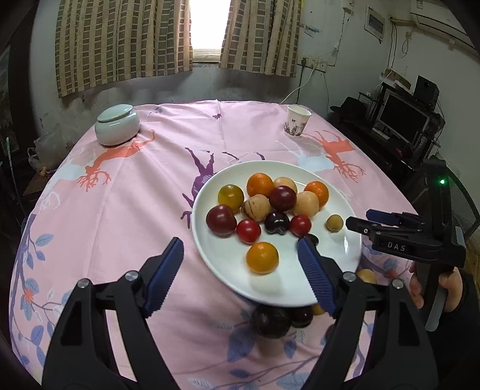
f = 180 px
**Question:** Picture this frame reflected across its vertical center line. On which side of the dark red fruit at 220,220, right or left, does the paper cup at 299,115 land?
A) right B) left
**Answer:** B)

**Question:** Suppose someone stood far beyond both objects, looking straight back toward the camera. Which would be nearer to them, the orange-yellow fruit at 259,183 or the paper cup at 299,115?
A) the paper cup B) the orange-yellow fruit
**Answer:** A)

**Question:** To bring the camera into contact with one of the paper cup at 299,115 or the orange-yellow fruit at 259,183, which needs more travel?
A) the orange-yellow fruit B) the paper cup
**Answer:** B)

